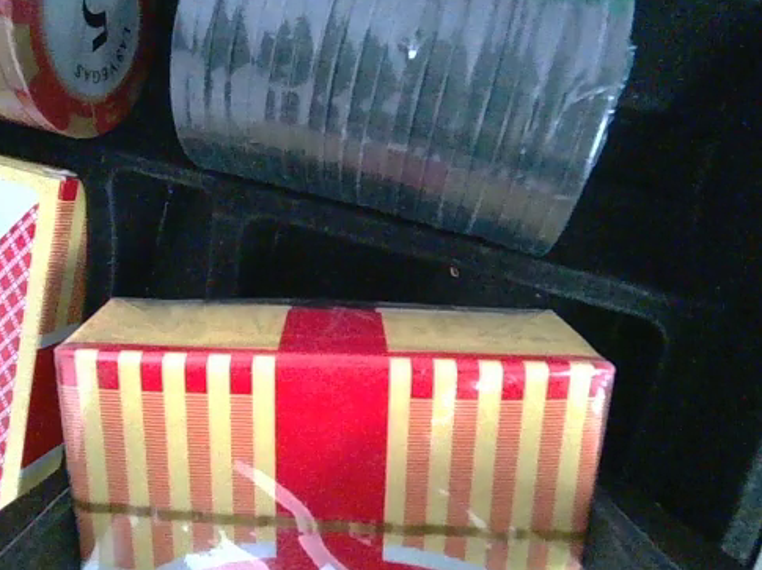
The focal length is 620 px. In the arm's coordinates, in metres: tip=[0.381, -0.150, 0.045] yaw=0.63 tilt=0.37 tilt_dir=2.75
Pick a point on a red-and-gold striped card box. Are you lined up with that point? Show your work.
Red-and-gold striped card box: at (332, 487)
Going straight down, the gripper lands at: (330, 493)
Offset right in the picture ≈ 0.005 m
Offset up in the picture ≈ 0.012 m
Picture right, in the arm's axes = (cos(yaw), sin(yaw)) = (cos(0.63), sin(0.63)) = (0.808, 0.589)
Picture up, in the arm's axes = (-sin(yaw), cos(yaw)) = (-0.589, 0.808)
Move = offset right * picture right + offset up * picture up = 0.005 * (0.808, 0.589) + 0.012 * (-0.589, 0.808) = (-0.003, 0.013) m
Target = tip + move = (0.381, -0.150) + (-0.003, 0.013) = (0.378, -0.137) m
Length of the move = sqrt((-0.003)^2 + 0.013^2) = 0.013 m
Lined up (within 0.02 m)? 0.013 < 0.02, so yes
